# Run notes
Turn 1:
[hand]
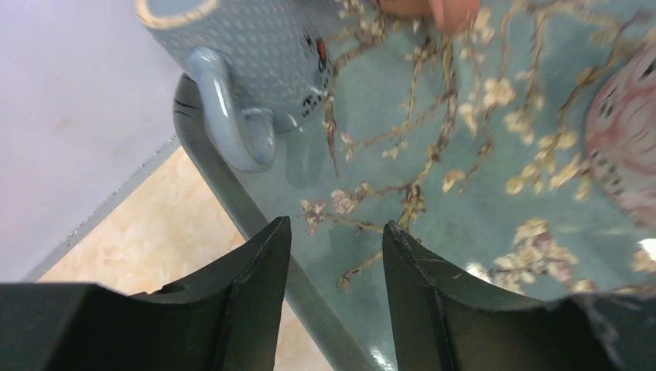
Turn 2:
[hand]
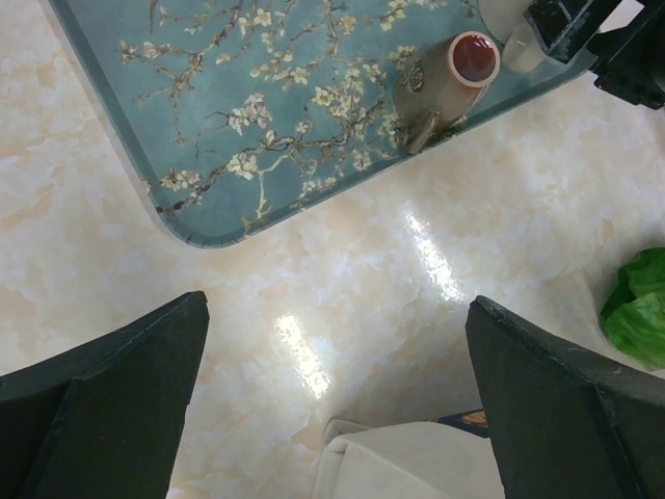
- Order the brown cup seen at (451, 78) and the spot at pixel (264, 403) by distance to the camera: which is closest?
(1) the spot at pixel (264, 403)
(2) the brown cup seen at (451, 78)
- 2
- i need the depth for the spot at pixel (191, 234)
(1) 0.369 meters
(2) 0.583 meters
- 1
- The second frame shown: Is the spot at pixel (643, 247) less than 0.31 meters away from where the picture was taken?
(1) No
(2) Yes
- 1
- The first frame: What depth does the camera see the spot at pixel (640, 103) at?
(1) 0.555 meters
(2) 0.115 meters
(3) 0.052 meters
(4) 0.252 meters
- 2
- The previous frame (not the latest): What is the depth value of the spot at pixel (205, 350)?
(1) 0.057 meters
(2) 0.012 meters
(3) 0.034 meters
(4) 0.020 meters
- 1
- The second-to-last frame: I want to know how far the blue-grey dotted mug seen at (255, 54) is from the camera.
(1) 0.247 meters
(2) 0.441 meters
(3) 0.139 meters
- 3
